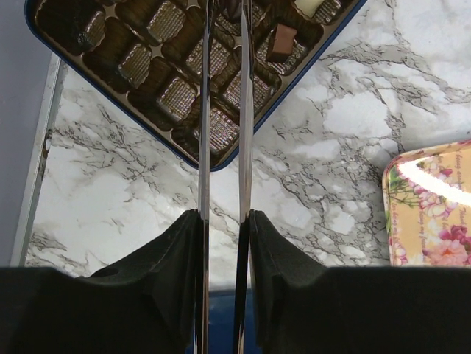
To look directly at the dark blue gridded box at 136,49, should a person facing the camera head-on turn right or left?

Right

A puck slides from the floral tray at 427,181 horizontally toward the right border of the image. Will it go over the image's central vertical line?

No

Should a planner that only sees the left half of the picture be able to grasp the floral tray at 427,181?

No

